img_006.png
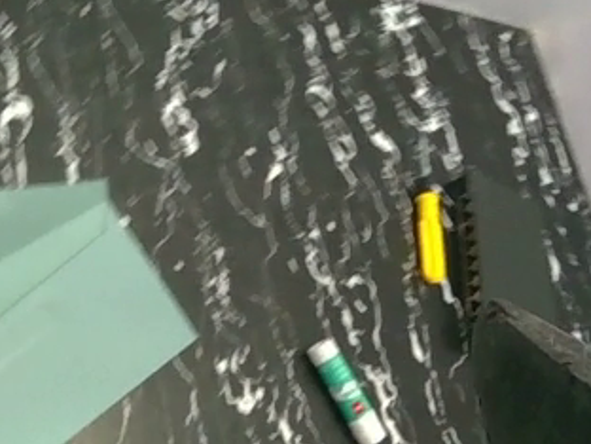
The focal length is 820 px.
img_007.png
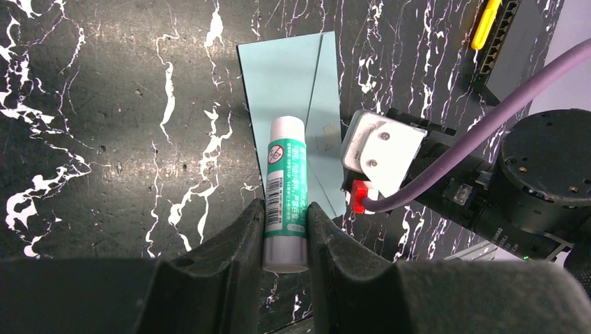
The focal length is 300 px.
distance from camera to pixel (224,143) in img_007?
The camera is 278 millimeters from pixel (224,143) in img_007.
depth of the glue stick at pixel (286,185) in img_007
Depth: 133 millimeters.
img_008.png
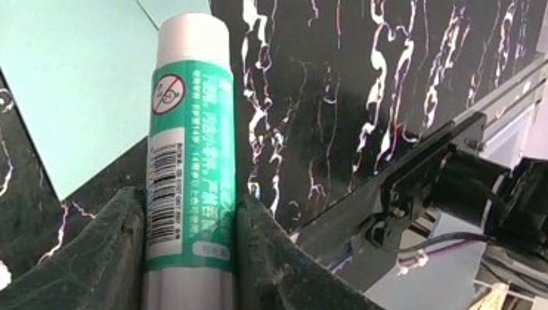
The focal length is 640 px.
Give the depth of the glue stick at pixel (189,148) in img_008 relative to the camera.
The depth is 133 millimeters.
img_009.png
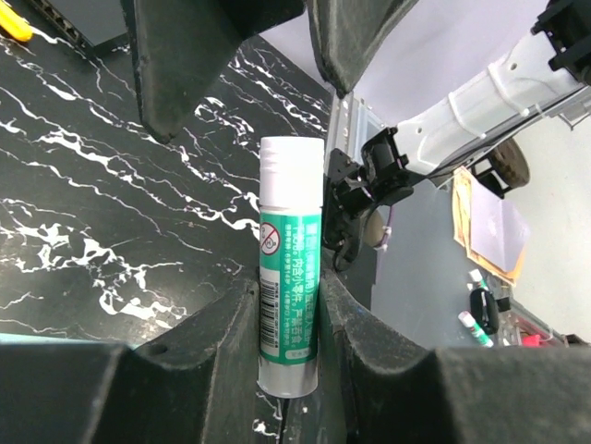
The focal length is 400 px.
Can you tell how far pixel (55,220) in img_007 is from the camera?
The depth is 220 millimeters.
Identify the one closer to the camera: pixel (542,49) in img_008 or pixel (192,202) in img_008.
Closer: pixel (192,202) in img_008
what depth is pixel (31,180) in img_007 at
Roughly 206 millimeters.
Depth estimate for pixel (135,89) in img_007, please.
About 226 millimeters from the camera.
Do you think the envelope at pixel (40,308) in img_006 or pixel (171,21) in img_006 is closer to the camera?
Should be the envelope at pixel (40,308) in img_006.
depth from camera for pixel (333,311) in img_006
Roughly 639 millimeters from the viewpoint.
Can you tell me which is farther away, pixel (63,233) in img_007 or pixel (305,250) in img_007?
Pixel (63,233) in img_007 is the farther one.
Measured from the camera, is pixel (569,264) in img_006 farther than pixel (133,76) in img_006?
yes
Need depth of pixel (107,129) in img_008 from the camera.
Estimated at 283 millimeters.
